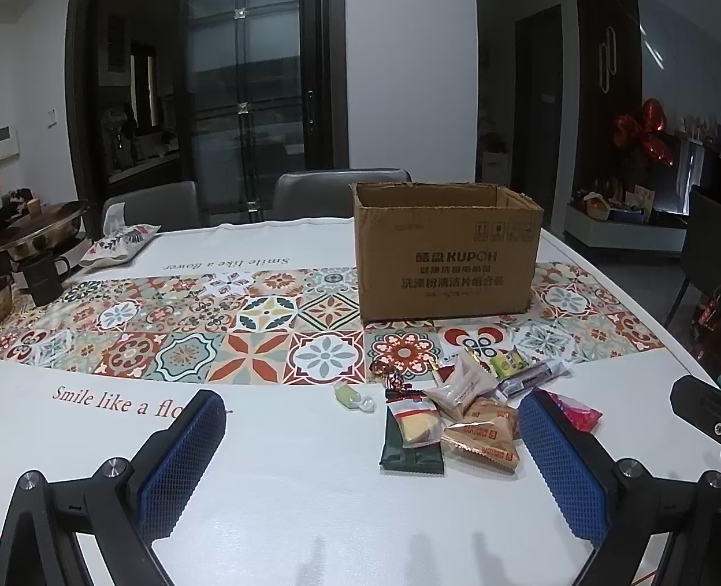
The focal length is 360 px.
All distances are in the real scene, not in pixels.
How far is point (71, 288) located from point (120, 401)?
0.48 meters

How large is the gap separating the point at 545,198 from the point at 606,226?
2.951 feet

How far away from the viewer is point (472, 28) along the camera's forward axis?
122.7 centimetres

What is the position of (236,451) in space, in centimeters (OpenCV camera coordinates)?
(-11.4, 14.5, 28.9)

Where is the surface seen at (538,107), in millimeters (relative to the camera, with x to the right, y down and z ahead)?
(1690, -1782, 2763)

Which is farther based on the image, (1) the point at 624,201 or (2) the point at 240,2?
(1) the point at 624,201

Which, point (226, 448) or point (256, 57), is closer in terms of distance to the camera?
point (226, 448)

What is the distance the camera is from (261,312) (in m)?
0.50

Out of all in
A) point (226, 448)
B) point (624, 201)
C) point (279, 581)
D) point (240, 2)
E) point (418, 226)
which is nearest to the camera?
point (279, 581)

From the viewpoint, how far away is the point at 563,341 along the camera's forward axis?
408 millimetres

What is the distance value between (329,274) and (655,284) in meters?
2.66

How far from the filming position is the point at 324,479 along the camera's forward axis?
266 millimetres

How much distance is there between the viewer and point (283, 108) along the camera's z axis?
1514 millimetres

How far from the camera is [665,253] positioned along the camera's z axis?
2151mm

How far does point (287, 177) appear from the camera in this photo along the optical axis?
2.998ft

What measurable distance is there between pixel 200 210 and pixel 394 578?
1059mm

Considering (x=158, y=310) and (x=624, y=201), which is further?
(x=624, y=201)

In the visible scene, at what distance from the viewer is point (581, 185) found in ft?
7.58

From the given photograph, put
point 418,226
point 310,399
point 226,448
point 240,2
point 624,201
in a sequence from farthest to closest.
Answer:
point 624,201, point 240,2, point 418,226, point 310,399, point 226,448

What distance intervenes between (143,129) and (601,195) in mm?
4324

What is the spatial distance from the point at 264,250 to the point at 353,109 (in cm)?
104.0

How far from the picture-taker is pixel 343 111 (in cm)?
143.5

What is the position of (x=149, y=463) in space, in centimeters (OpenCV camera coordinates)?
(-5.2, 4.1, 6.9)
